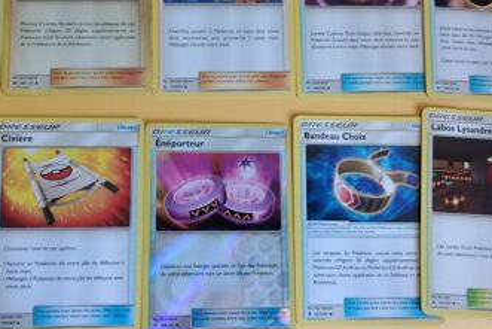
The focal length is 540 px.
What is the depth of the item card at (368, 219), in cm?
23.0
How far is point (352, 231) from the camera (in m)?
0.23
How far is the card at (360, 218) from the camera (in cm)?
23.0
